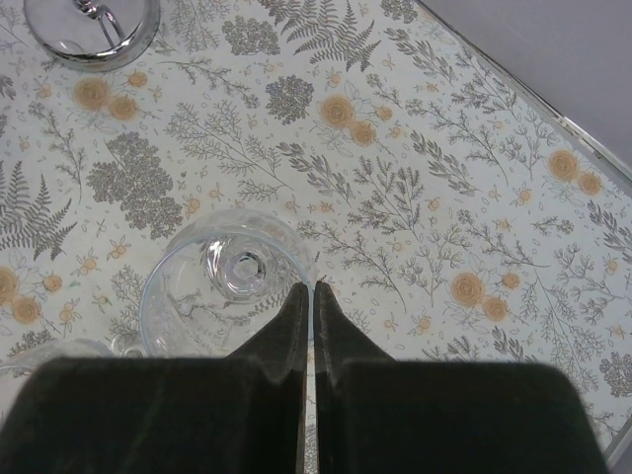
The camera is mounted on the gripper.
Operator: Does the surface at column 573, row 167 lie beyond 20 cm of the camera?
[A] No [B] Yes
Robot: B
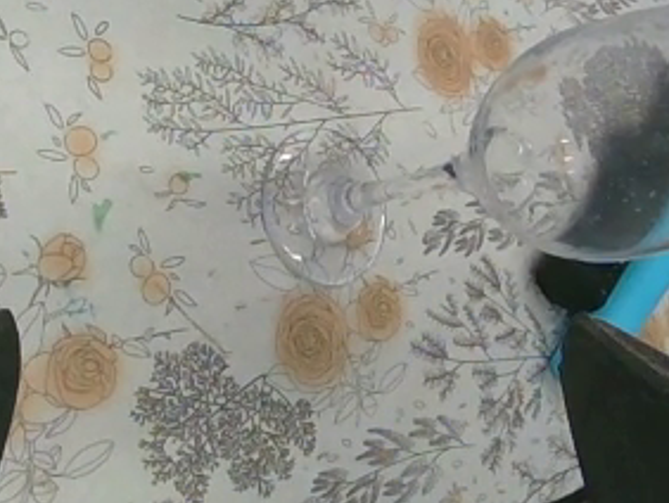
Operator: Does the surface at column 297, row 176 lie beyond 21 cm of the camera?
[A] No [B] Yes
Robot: B
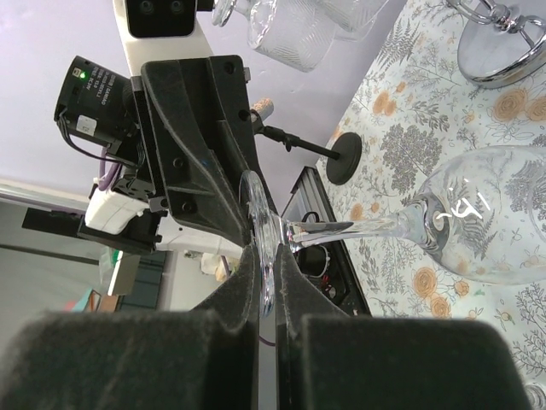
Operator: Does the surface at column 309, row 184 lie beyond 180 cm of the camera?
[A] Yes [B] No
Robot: B
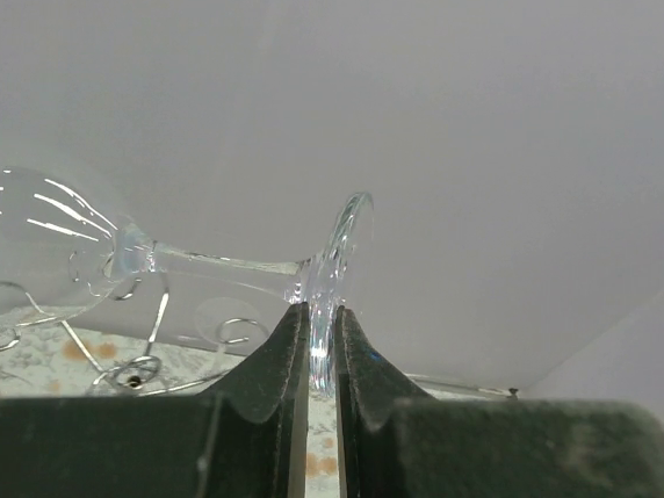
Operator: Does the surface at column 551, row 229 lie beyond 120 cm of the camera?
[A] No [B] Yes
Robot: A
